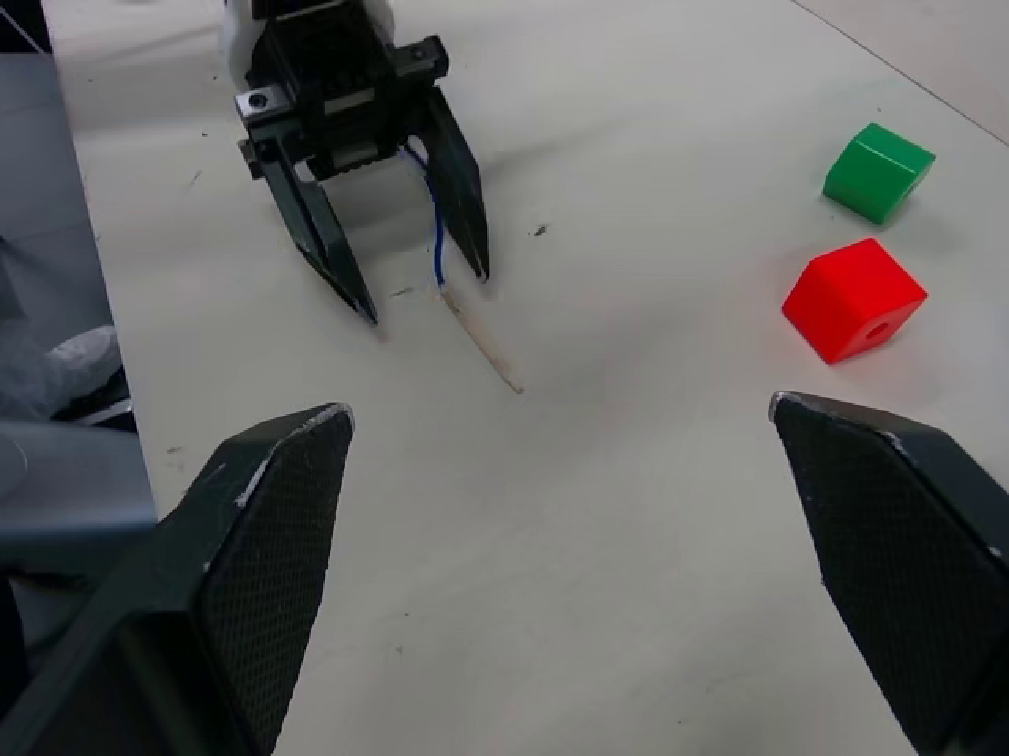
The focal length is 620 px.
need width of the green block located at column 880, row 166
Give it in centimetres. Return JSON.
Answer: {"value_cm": 3.1}
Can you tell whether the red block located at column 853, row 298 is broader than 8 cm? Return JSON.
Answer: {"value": false}
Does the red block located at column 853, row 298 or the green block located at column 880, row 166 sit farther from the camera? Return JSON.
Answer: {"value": "green block"}
